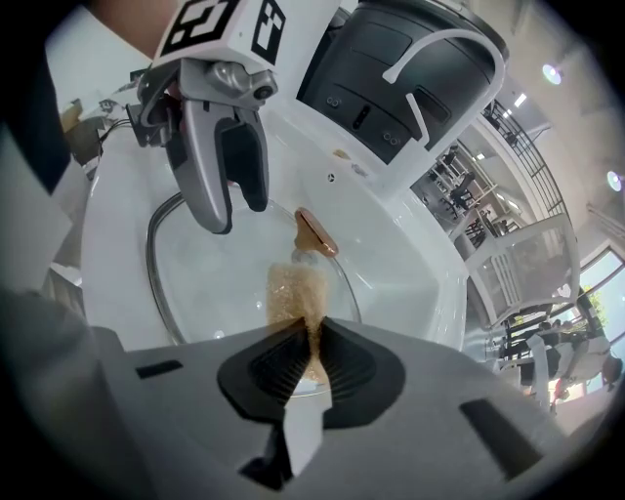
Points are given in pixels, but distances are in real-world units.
direct distance point x=438, y=261–point x=370, y=138 - 43 centimeters.
nearest to cam (point x=438, y=261|point x=370, y=138) - Point x=438, y=261.
point x=416, y=215 camera depth - 26 centimeters.
point x=420, y=229 camera depth - 25 centimeters.
